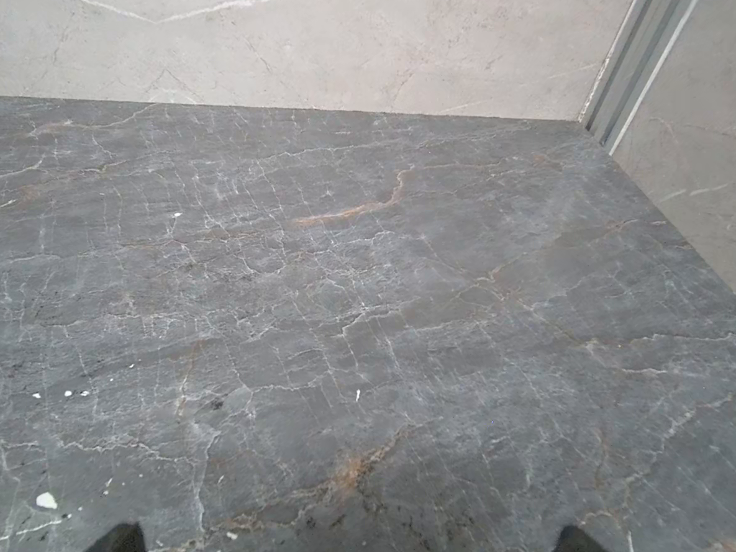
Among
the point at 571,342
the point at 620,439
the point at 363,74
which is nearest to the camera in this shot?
the point at 620,439

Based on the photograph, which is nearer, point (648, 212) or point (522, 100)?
point (648, 212)

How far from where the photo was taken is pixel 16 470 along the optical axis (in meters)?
0.16

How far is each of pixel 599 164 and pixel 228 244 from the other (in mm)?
331

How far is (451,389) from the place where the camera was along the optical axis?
212 mm

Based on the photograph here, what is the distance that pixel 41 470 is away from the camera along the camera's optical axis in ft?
0.54

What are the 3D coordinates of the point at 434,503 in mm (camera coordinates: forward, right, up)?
(172, 28, -91)

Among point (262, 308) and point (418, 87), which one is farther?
point (418, 87)

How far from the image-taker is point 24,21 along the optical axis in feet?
1.18

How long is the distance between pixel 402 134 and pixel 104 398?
30.9cm

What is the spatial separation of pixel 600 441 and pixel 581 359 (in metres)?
0.05

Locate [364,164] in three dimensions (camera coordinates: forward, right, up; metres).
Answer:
(0.351, -0.004, 0.084)

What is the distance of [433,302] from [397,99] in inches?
10.21

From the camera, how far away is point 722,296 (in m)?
0.28

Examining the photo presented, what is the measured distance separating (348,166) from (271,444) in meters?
0.23

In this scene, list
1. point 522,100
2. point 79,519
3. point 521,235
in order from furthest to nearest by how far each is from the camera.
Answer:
point 522,100
point 521,235
point 79,519

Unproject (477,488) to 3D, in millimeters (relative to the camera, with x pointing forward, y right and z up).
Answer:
(179, 47, -87)

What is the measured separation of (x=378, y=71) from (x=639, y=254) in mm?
275

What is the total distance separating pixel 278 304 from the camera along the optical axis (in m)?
0.24

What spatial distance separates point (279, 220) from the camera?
0.955ft

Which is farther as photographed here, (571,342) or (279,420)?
(571,342)

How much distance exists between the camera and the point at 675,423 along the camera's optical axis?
21.4 cm

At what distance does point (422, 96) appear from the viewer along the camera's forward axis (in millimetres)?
440
